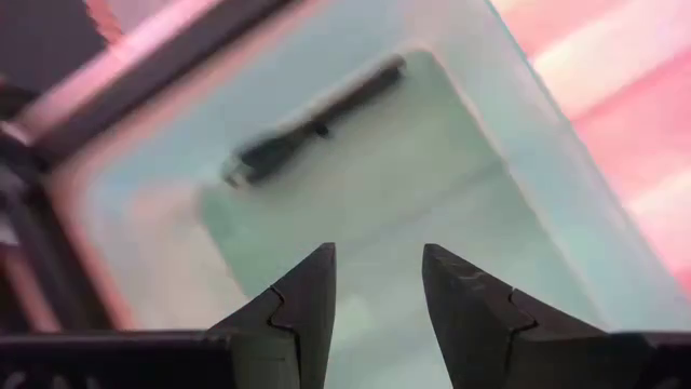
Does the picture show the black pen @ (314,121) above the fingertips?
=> yes
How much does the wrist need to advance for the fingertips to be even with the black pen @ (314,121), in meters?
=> ~0.097 m
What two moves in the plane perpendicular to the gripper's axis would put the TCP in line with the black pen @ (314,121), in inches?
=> 1.1 in to the left, then 1.2 in up
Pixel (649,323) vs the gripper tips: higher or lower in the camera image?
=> lower
